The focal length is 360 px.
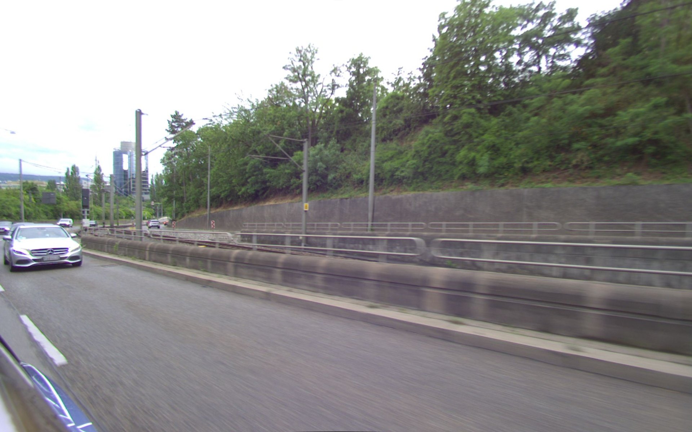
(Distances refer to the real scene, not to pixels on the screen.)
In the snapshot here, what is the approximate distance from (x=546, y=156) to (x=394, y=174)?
11168 millimetres

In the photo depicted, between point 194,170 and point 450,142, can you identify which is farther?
point 194,170

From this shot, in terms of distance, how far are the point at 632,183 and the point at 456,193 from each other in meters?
8.75

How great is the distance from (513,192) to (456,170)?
17.0ft

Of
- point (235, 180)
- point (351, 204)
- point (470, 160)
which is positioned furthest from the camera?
point (235, 180)

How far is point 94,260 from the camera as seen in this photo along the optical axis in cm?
1481

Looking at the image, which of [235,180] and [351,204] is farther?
[235,180]

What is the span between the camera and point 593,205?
18.1m

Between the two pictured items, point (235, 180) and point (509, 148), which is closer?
point (509, 148)

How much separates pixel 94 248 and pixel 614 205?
82.6ft

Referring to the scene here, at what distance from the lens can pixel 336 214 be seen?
30678 millimetres

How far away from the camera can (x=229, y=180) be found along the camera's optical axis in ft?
169

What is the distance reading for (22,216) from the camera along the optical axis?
208 ft

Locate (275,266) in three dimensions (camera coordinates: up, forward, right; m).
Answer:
(-1.02, 7.28, -1.31)

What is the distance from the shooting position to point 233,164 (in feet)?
154

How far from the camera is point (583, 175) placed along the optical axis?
19992mm

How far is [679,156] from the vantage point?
57.6 feet

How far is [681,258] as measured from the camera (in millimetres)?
10089

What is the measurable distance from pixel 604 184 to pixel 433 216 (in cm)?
937

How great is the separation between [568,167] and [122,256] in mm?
23034

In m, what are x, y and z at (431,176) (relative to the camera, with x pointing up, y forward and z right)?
(2.77, 26.79, 6.80)

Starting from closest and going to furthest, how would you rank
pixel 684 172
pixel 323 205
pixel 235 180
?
pixel 684 172
pixel 323 205
pixel 235 180

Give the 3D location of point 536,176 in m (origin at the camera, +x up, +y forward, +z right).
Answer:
(2.25, 21.75, 11.82)
